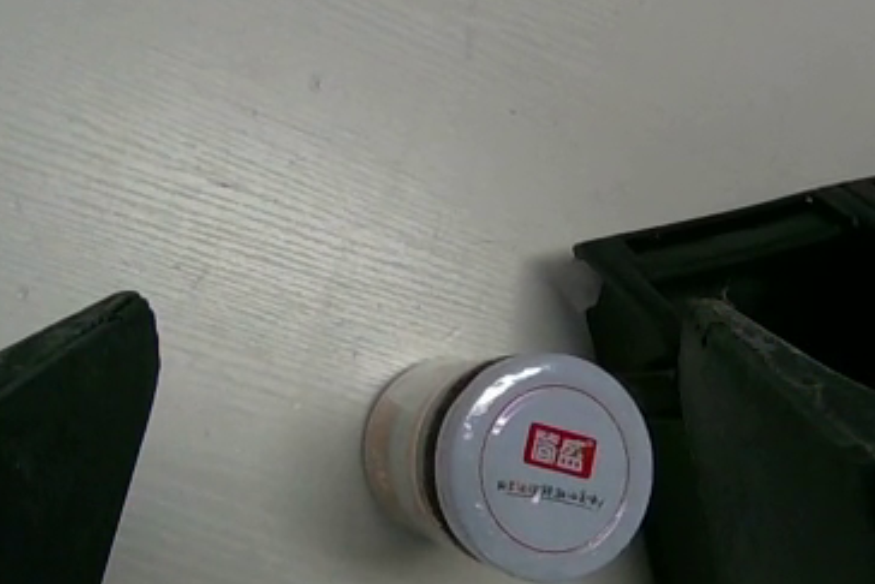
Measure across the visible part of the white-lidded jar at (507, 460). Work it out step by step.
Physical size ≈ 5.5 cm
Opposite edges: (507, 359), (507, 570)
Size in the image = 570 − 359 = 211 px
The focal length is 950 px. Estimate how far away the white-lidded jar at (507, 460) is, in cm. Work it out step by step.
Distance = focal length × physical size / size in the image = 950 × 5.5 / 211 = 24.8 cm
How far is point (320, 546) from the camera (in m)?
0.321
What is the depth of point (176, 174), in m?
0.327
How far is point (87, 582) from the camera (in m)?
0.123
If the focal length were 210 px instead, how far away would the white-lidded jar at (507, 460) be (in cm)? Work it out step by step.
Distance = focal length × physical size / size in the image = 210 × 5.5 / 211 = 5.5 cm
